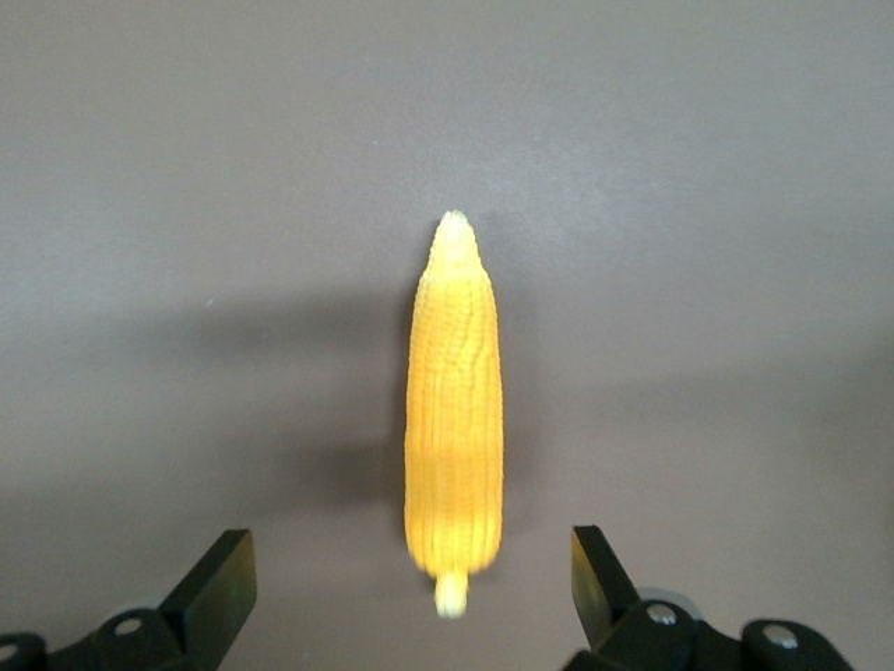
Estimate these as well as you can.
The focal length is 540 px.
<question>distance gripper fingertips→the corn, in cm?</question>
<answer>9.1 centimetres</answer>
